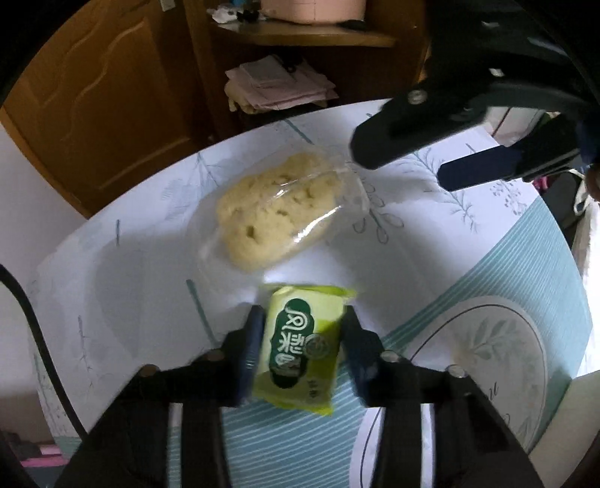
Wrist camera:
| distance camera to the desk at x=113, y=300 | 127 millimeters |
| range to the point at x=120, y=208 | 160 millimeters |
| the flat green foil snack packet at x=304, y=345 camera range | 103 millimeters |
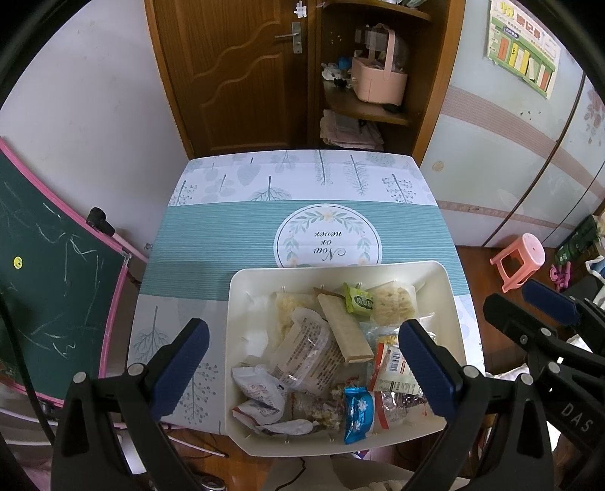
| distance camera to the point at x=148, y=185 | 1043 millimeters |
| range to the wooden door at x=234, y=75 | 958 millimeters |
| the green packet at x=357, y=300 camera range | 333 millimeters |
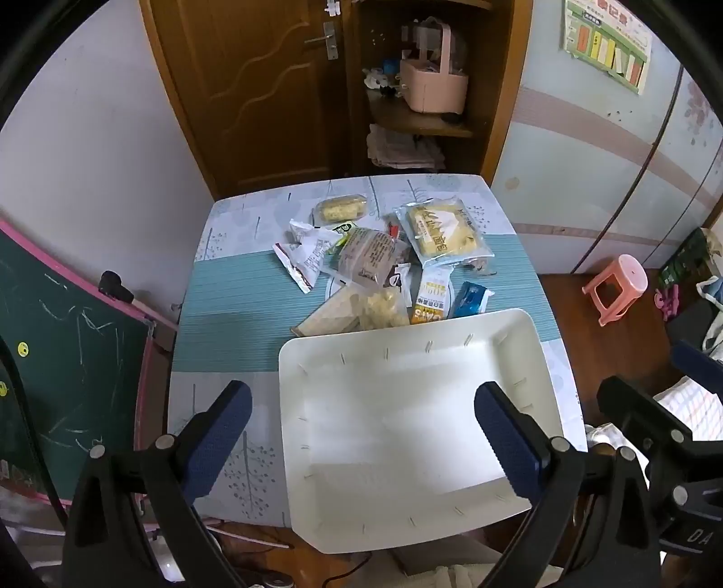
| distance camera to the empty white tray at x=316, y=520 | 274 millimeters |
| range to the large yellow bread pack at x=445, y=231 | 419 millimeters |
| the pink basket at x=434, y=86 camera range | 600 millimeters |
